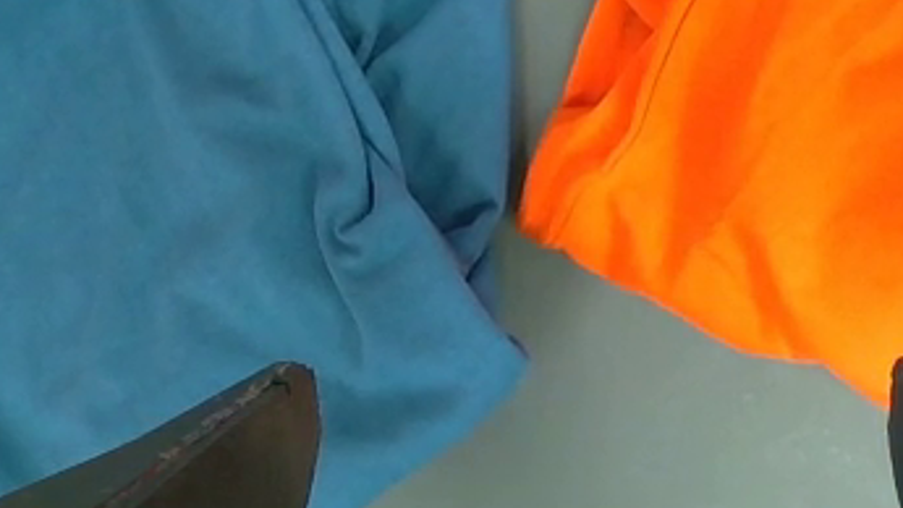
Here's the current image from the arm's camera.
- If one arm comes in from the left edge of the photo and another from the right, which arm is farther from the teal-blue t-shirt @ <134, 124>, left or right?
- Right
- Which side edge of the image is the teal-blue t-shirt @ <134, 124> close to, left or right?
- Left
